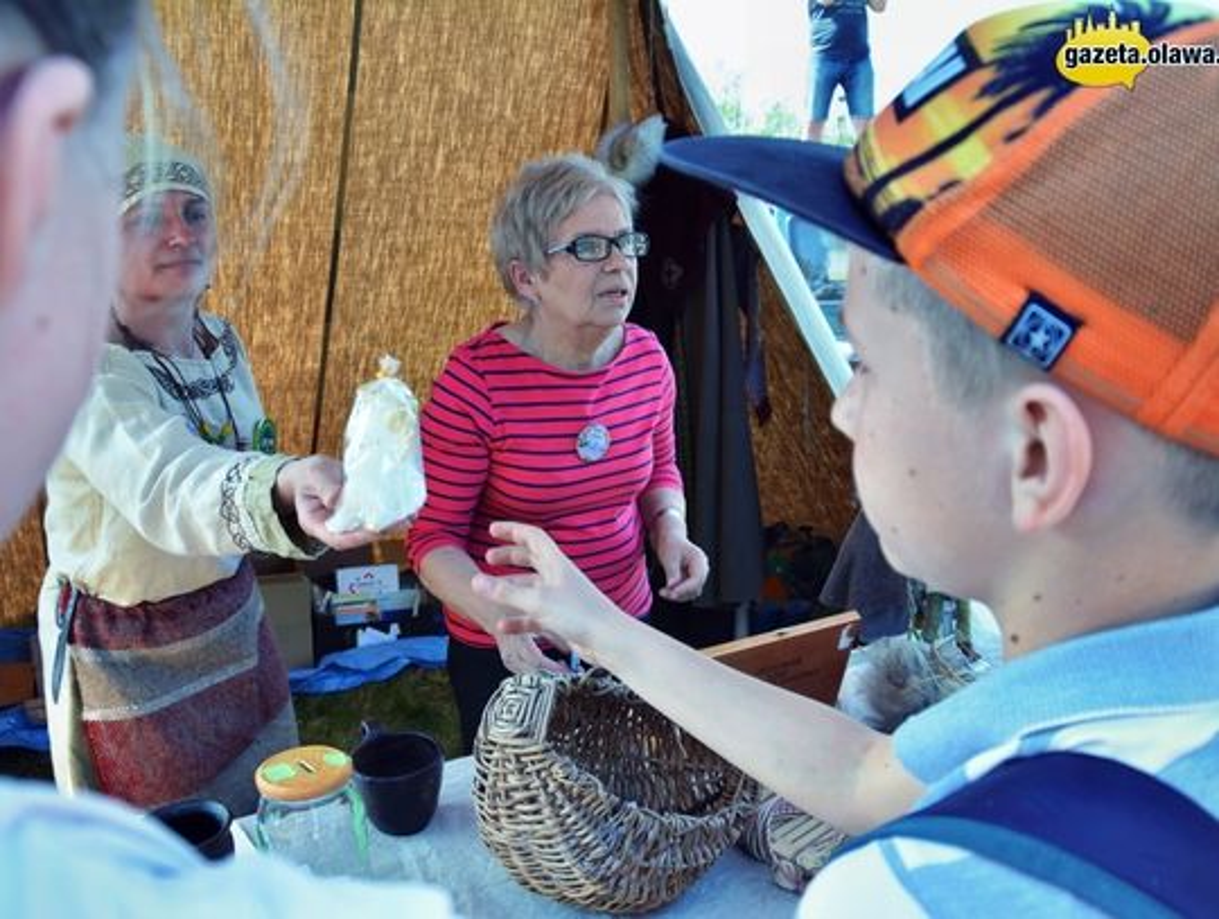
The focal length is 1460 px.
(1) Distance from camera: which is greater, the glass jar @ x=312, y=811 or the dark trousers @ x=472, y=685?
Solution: dark trousers
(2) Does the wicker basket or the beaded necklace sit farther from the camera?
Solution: beaded necklace
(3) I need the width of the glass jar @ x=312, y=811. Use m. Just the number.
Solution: 0.11
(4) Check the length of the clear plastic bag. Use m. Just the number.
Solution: 0.17
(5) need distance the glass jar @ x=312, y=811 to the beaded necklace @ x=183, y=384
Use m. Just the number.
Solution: 0.63
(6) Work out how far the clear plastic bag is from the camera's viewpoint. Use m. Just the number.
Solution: 1.41
